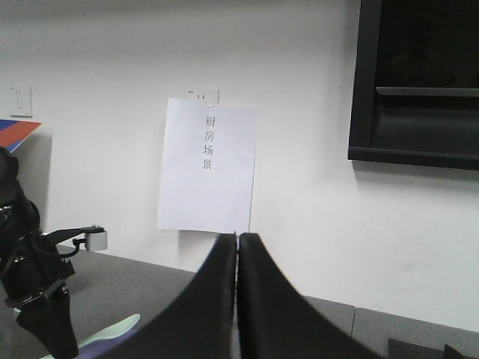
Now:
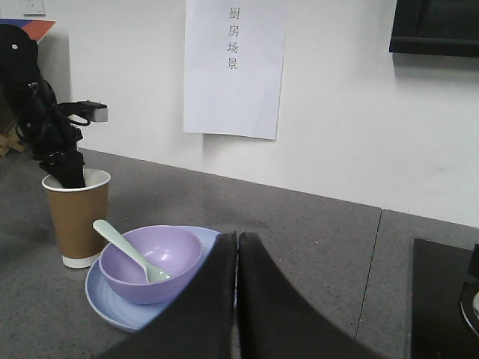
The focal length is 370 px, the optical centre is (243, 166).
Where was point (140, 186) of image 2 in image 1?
[110, 286]
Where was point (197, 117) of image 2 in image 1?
[173, 213]
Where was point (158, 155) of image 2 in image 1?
[131, 252]
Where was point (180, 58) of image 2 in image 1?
[159, 158]
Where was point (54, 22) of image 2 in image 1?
[39, 124]
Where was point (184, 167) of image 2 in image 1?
[157, 263]
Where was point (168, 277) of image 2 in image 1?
out of view
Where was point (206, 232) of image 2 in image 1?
hidden
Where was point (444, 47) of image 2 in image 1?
[395, 156]
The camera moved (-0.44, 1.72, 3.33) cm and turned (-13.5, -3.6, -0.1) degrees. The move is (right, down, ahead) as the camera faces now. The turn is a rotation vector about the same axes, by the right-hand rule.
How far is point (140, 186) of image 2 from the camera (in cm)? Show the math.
Same point in image 1: (110, 286)
Lens distortion: small
With the camera's turn undone = (110, 286) rotated by (13.5, 3.6, 0.1) degrees = (141, 193)
Disparity in y = 193 - 186 = 7 px, too small to triangulate
Depth ≈ 83.8 cm
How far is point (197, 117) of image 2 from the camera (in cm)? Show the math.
Same point in image 1: (173, 213)
Lens distortion: small
With the camera's turn undone = (173, 213) rotated by (13.5, 3.6, 0.1) degrees = (197, 125)
Disparity in y = 125 - 117 = 8 px, too small to triangulate
Depth ≈ 83.4 cm
